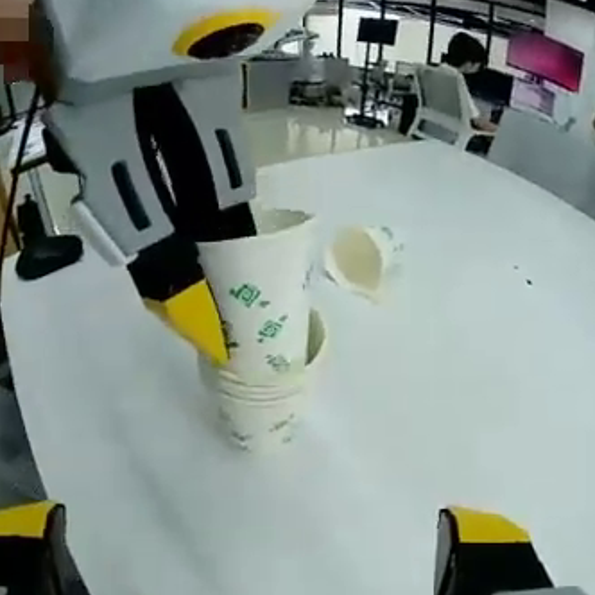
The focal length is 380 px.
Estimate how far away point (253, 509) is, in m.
0.23
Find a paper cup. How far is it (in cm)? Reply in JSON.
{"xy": [257, 273], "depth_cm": 16.2}
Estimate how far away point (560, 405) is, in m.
0.28
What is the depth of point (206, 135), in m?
0.14
